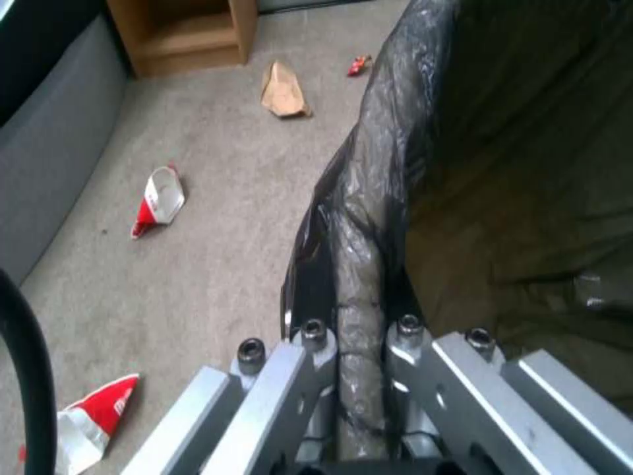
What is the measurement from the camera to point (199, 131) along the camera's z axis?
36.21 inches

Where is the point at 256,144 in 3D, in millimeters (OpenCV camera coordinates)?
(-154, -198, 861)

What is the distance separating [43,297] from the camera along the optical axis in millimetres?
680

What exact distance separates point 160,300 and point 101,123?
0.520 m

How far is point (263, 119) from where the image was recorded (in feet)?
3.003

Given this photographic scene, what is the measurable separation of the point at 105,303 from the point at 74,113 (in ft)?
1.378

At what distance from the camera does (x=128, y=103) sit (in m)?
1.034

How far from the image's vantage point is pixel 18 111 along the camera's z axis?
0.700 meters

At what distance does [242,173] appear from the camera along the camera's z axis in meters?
0.806

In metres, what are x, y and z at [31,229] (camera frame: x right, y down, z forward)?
(-0.626, -0.026, 0.710)

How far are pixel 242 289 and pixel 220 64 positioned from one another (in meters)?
0.731

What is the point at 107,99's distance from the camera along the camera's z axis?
0.928 meters

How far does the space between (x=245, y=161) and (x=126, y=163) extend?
33.8 cm

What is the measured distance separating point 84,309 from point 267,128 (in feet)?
1.749

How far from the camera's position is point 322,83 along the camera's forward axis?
0.983m

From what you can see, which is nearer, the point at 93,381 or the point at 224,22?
the point at 93,381

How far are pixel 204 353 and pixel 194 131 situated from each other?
0.542 metres

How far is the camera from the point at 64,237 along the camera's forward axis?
2.498 feet

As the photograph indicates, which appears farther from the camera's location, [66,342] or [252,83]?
[252,83]

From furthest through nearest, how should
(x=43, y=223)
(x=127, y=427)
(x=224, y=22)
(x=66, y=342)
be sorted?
(x=224, y=22) > (x=43, y=223) > (x=66, y=342) > (x=127, y=427)

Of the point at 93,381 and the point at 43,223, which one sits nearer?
the point at 93,381

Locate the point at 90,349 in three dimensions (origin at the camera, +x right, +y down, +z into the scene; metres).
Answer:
(-0.423, 0.149, 0.607)

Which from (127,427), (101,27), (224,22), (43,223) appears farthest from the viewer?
(224,22)
